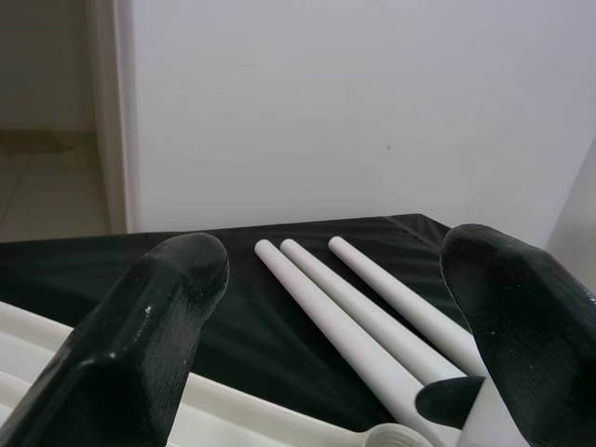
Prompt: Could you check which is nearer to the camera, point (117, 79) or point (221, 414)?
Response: point (221, 414)

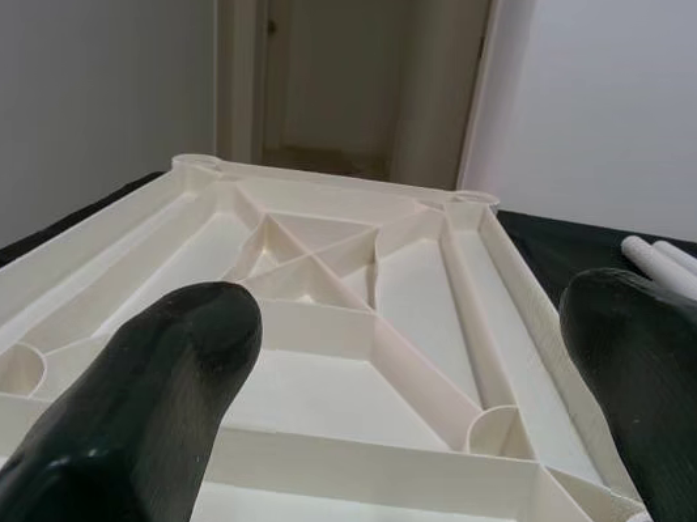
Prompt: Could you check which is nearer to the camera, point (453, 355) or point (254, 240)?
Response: point (453, 355)

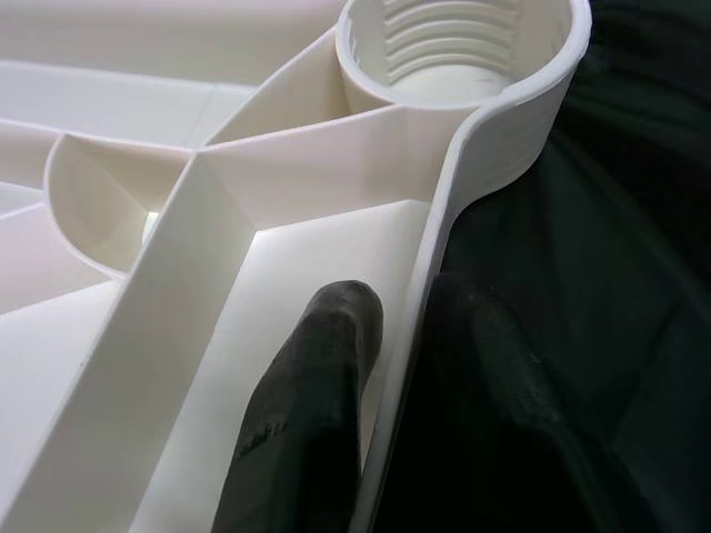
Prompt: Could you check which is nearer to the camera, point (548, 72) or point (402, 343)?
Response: point (402, 343)

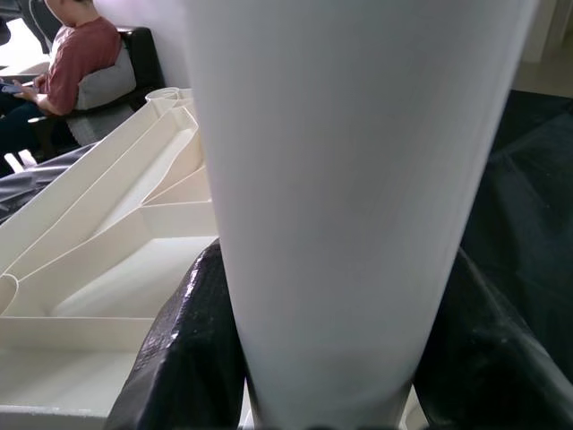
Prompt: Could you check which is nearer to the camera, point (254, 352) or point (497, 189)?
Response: point (254, 352)

